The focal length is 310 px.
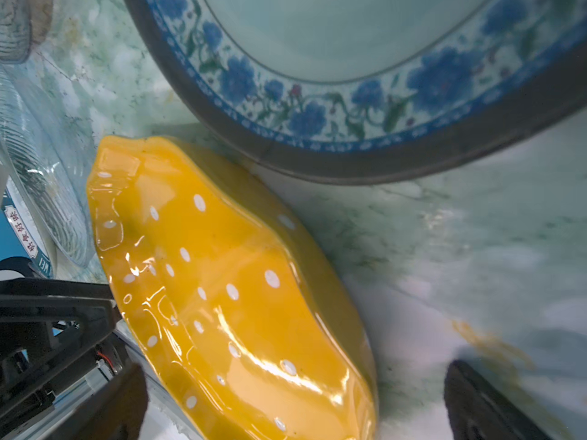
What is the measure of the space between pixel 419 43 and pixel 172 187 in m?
0.11

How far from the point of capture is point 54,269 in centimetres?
41.3

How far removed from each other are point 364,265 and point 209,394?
16.4 centimetres

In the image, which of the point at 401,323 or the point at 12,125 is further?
the point at 12,125

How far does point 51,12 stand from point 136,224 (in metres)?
0.12

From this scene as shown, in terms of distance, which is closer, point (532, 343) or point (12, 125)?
point (532, 343)

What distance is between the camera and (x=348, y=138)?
77mm

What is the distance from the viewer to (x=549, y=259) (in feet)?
0.23

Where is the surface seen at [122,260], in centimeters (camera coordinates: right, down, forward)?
(-11.0, 2.4, 19.8)

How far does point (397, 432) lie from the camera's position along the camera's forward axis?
0.423 feet

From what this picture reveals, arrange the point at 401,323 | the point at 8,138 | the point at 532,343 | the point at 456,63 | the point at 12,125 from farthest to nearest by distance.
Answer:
the point at 8,138 > the point at 12,125 > the point at 401,323 > the point at 532,343 > the point at 456,63

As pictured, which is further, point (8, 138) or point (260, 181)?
point (8, 138)

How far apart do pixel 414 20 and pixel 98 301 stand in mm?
183

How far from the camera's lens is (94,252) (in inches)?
11.72

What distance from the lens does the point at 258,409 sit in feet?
0.59

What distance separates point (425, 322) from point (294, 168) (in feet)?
0.20

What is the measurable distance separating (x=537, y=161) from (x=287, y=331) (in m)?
0.10

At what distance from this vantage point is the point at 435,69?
6.4 cm

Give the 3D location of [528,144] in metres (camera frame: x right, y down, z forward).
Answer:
(0.050, -0.015, 0.065)

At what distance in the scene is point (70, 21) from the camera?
0.16 meters

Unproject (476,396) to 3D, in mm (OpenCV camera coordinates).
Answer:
(47, 42, 80)

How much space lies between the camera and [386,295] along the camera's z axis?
0.10 metres

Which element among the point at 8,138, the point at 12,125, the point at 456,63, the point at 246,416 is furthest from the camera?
the point at 8,138
